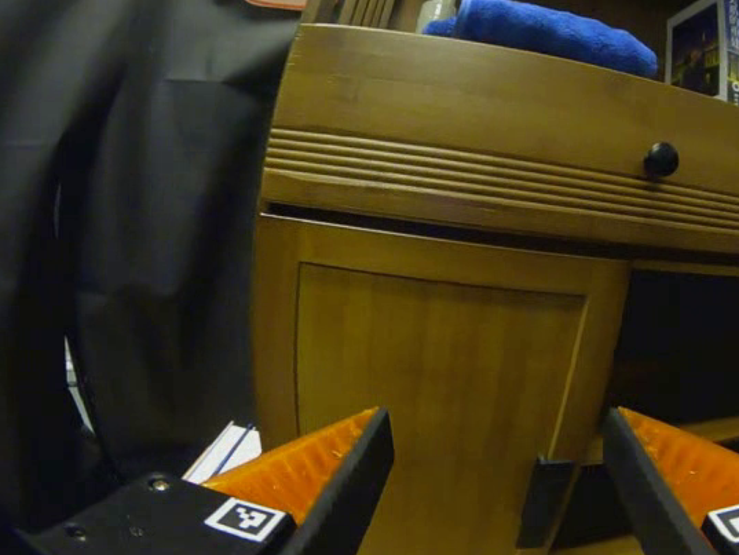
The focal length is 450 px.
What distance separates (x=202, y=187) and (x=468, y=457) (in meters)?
0.54

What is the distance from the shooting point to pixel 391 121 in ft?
0.91

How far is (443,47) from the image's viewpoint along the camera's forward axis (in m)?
0.26

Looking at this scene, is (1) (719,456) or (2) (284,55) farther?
(2) (284,55)

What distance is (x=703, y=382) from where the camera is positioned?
1.547ft

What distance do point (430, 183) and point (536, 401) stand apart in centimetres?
20.5

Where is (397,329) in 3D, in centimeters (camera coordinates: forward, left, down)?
(31.2, -1.8, 4.2)

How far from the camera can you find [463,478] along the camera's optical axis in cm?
34.2

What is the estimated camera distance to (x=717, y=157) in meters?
0.25

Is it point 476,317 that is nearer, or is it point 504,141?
point 504,141

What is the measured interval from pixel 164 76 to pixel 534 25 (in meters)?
0.57

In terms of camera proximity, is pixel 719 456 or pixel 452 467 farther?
pixel 452 467

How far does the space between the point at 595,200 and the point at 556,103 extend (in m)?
0.08

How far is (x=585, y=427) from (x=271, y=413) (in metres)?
0.25

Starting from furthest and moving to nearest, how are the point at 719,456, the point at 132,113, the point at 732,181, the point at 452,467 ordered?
the point at 132,113
the point at 452,467
the point at 732,181
the point at 719,456

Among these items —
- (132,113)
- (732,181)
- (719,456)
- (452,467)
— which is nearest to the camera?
(719,456)

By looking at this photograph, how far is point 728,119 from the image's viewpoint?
9.36 inches

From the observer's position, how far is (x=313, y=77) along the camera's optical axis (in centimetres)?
27.7

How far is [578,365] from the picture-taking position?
0.999 ft

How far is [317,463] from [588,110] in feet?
0.95

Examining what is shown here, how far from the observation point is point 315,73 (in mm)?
276

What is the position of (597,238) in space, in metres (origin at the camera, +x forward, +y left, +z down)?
(0.272, -0.156, -0.028)

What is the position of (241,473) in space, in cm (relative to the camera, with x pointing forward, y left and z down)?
(11.4, 4.1, 6.4)
